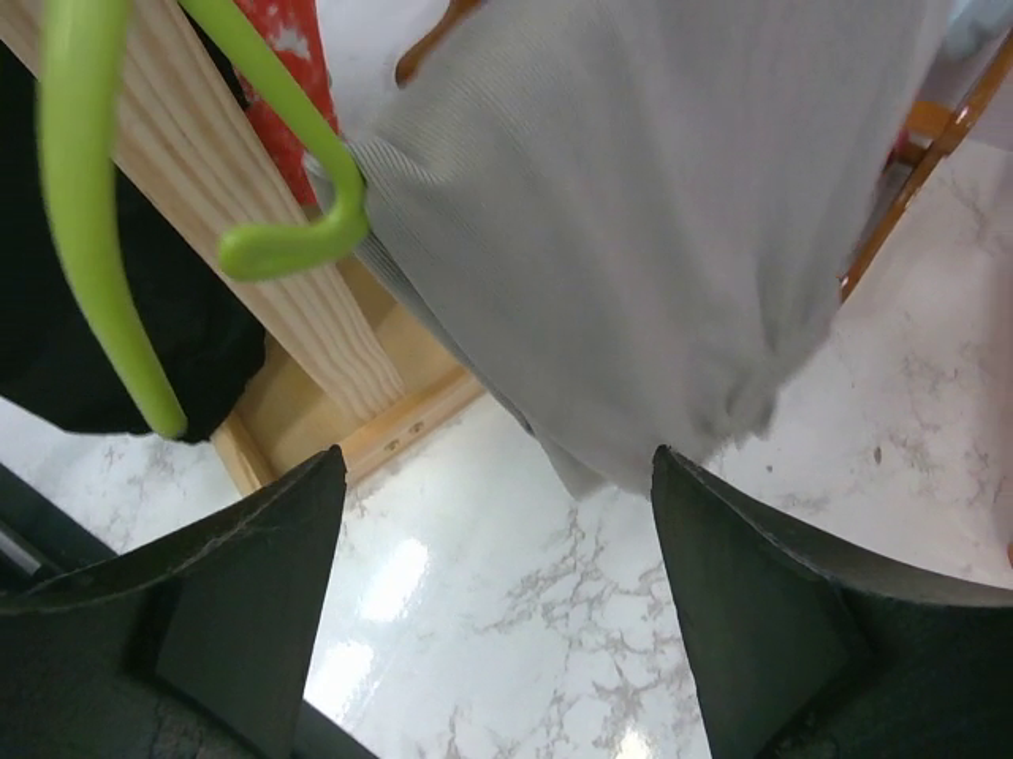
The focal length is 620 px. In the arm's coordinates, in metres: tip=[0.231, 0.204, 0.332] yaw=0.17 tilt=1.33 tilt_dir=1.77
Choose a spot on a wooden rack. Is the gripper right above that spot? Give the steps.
Wooden rack: pixel (317, 348)
Where the gripper would land: (549, 614)
Error right in the picture ≈ -0.120 m
Error up in the picture ≈ 0.127 m
Picture right, in the arm's axes = (cos(yaw), sin(yaw)) = (cos(0.17), sin(0.17)) = (0.986, 0.169)
Picture up, in the arm's axes = (-sin(yaw), cos(yaw)) = (-0.169, 0.986)
Move = error right · picture right + error up · picture up = -0.120 · (0.986, 0.169) + 0.127 · (-0.169, 0.986) = (-0.140, 0.105) m
Target = tip + move = (0.231, 0.204) + (-0.140, 0.105) = (0.091, 0.309) m
Distance to move = √((-0.140)² + 0.105²) = 0.175 m
Lined up (within 0.02 m)? 0.175 ≥ 0.02, so no
